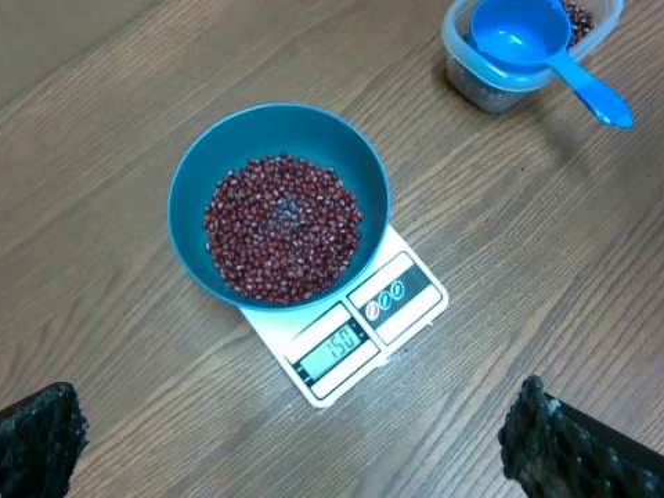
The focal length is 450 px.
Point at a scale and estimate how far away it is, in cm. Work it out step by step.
Position in the image: (332, 339)
Endpoints: (278, 362), (418, 258)
Size in the image = √((418 - 278)² + (362 - 258)²) = 174 px
Physical size ≈ 15.3 cm
Distance from the camera = focal length × physical size / size in the image = 450 × 15.3 / 174 = 39.6 cm
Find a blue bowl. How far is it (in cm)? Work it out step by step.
Position in the image: (270, 129)
Endpoints: (168, 207), (389, 207)
Size in the image = 389 - 168 = 221 px
Physical size ≈ 16.9 cm
Distance from the camera = focal length × physical size / size in the image = 450 × 16.9 / 221 = 34.4 cm
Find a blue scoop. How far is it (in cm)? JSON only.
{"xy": [519, 28], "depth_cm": 44.4}
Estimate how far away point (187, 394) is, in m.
0.397
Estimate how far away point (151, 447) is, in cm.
38.6
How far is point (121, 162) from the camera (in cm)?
47.5
